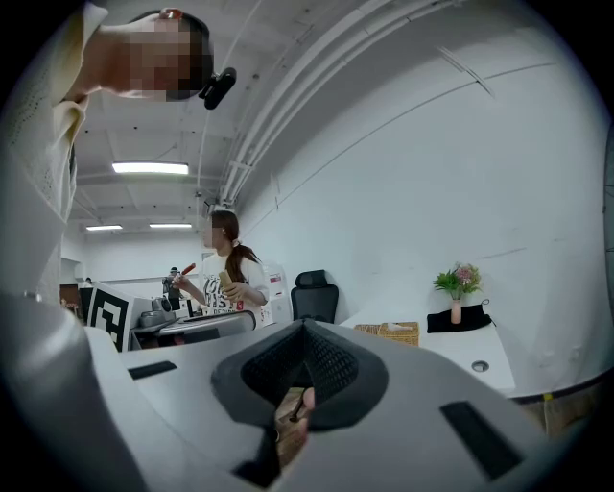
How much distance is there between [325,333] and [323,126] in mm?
1839

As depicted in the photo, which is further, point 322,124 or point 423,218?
point 322,124

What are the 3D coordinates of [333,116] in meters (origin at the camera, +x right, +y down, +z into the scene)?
(0.279, -1.369, 1.186)

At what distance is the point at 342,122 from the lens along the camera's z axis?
3.683 ft

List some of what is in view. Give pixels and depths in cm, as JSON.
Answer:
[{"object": "wicker tissue box", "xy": [389, 332], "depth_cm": 51.6}]

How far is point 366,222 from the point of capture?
3.416 ft

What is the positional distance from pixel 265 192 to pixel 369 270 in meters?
2.065

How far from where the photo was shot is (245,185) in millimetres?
3197

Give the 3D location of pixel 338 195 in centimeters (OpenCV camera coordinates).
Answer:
(28.2, -47.3, 123.3)

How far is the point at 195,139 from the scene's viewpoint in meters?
1.776

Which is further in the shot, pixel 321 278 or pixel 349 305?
pixel 321 278

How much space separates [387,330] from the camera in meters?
0.543

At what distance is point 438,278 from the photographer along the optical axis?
2.032ft

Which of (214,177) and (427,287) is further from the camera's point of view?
(214,177)

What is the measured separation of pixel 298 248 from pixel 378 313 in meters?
1.072

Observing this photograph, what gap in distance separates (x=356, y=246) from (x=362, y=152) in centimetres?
77.7

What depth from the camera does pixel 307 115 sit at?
4.828ft

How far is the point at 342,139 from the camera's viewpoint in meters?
1.139
